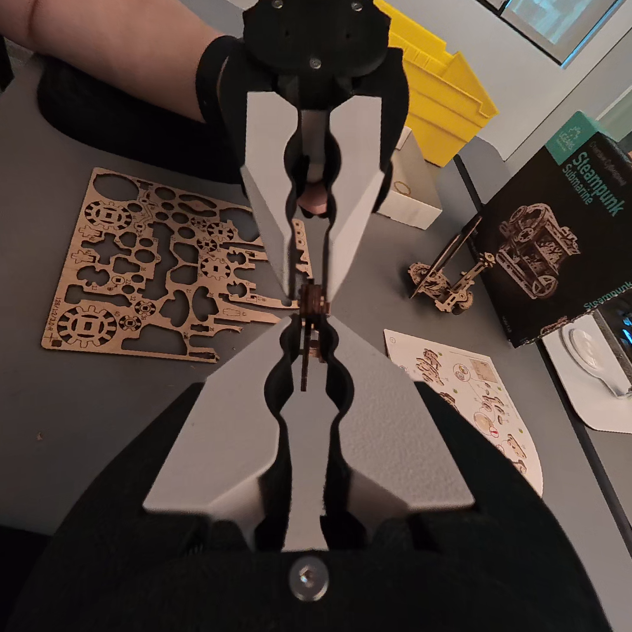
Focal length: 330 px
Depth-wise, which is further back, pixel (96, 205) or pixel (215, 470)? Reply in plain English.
In terms of distance to the camera, between pixel (96, 205) and pixel (215, 470) the larger belongs to pixel (96, 205).

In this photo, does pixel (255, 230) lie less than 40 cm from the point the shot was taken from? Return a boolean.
true

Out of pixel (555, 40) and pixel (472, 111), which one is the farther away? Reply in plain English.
Comparing pixel (472, 111) and pixel (555, 40), the more distant object is pixel (555, 40).

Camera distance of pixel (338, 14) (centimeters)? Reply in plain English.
Judging by eye, pixel (338, 14) is 18.4 cm from the camera.

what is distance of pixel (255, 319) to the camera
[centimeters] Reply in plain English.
From the viewpoint of this photo, pixel (255, 319) is 25.9 cm away.

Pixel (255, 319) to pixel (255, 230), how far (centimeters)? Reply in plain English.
The 3D distance between pixel (255, 319) and pixel (255, 230) comes to 10.2 cm.

